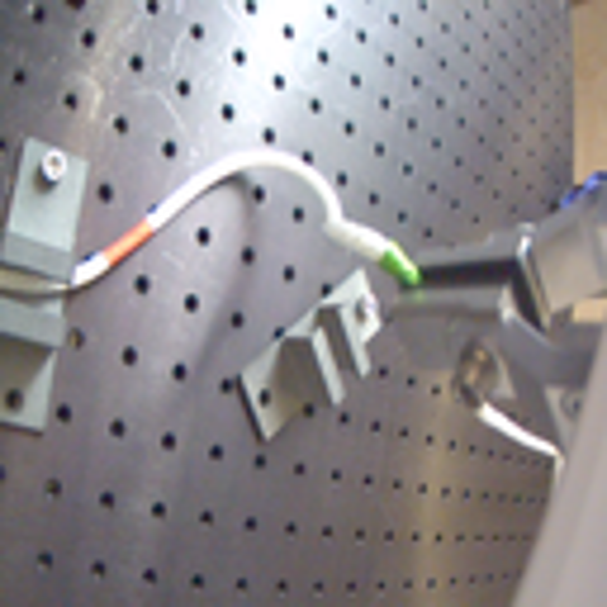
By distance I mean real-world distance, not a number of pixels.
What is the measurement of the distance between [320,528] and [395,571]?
0.231ft

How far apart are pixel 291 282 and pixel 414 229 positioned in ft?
0.30

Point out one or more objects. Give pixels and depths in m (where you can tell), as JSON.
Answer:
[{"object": "empty fixture", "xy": [310, 358], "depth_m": 0.235}, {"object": "cable", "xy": [263, 158]}]

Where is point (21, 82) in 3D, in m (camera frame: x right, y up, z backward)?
(-0.133, 0.078, -0.197)

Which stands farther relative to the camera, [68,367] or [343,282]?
[343,282]

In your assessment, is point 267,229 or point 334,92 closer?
point 267,229

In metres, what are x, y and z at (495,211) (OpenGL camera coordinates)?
(0.145, 0.056, -0.365)

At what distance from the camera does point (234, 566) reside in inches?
9.32

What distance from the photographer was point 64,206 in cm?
17.7

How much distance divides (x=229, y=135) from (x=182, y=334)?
0.08 m

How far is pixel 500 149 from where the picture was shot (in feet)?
1.22

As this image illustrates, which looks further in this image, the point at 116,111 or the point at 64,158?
the point at 116,111

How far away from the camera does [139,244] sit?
21.1 centimetres

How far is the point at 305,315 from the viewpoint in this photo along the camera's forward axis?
26.2 cm

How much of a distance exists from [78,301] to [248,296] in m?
0.08

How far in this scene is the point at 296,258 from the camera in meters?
0.26

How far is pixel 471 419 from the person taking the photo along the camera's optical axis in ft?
1.13

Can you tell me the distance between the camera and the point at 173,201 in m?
0.22
